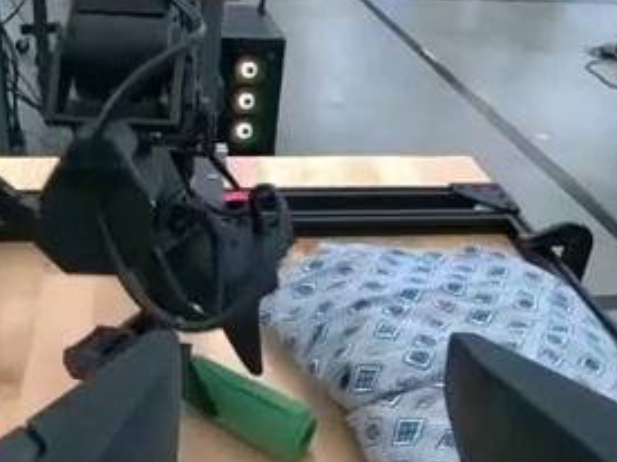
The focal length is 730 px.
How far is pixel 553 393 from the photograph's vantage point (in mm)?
85

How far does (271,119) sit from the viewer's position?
2.704m

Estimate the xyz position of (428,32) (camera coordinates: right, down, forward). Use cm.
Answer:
(72.6, -122.8, 457.4)

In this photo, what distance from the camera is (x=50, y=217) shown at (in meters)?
0.374

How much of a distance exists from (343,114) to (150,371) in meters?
3.267

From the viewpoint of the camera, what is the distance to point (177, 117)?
421mm

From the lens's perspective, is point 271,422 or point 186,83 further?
point 271,422

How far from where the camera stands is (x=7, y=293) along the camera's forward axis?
0.627 m

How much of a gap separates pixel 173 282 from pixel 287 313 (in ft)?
0.680

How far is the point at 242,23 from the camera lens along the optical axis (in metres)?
2.674

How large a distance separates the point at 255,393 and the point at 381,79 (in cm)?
340.8

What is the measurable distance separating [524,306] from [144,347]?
544mm

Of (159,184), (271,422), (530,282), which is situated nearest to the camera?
(159,184)

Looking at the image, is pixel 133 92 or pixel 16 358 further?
pixel 16 358

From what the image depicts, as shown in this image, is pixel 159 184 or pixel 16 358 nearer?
pixel 159 184

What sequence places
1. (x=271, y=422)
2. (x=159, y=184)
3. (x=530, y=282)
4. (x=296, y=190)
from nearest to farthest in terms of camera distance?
(x=159, y=184), (x=271, y=422), (x=530, y=282), (x=296, y=190)

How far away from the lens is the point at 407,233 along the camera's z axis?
784mm

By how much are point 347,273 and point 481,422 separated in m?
0.530

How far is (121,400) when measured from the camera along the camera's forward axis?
7.9 cm

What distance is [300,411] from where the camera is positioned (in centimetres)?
49.3

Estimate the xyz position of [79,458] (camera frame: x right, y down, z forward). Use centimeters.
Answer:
(-2.1, 2.1, 6.5)

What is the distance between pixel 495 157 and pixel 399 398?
106.80 inches

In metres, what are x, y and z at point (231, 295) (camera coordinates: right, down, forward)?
(-0.046, 0.038, 0.426)
